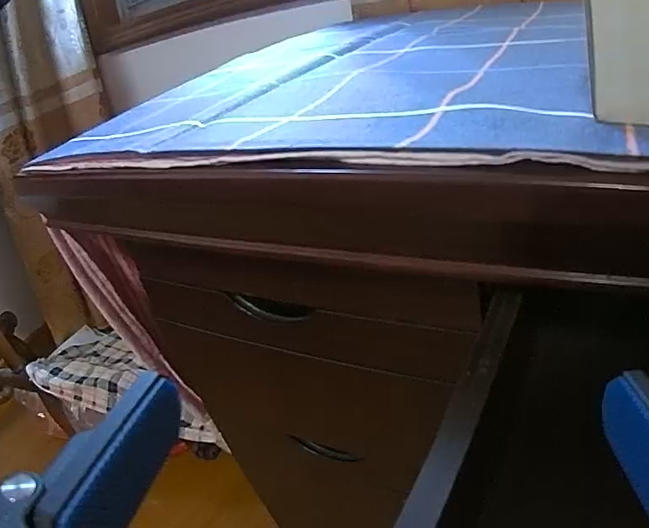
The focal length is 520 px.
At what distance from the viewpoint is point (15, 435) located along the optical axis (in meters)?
1.154

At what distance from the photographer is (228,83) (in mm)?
433

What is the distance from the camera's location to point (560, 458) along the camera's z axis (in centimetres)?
22.1

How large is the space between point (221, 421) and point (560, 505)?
384 mm

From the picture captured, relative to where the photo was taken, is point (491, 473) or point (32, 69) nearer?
point (491, 473)

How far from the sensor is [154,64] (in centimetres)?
107.7

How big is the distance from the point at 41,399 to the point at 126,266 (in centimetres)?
76.1

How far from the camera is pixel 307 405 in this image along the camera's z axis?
40.7 cm

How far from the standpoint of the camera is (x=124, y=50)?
1.104m

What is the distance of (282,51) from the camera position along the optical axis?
540mm

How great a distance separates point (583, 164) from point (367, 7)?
683mm

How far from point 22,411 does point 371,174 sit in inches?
56.16

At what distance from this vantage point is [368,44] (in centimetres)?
46.0

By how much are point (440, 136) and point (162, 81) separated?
3.451ft

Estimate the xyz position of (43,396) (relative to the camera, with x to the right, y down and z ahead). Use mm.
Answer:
(-629, 298, 990)

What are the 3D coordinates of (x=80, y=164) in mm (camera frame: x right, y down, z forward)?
(-167, -64, 315)

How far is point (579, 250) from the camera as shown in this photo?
0.175 meters

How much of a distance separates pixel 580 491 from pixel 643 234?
0.415 ft

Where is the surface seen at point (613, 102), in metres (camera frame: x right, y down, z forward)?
(0.118, -0.066, 0.179)

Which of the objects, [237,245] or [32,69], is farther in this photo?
[32,69]

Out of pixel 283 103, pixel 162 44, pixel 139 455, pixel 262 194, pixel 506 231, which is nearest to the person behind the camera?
pixel 139 455

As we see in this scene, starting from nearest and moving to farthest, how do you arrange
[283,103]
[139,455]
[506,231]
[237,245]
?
[139,455], [506,231], [237,245], [283,103]
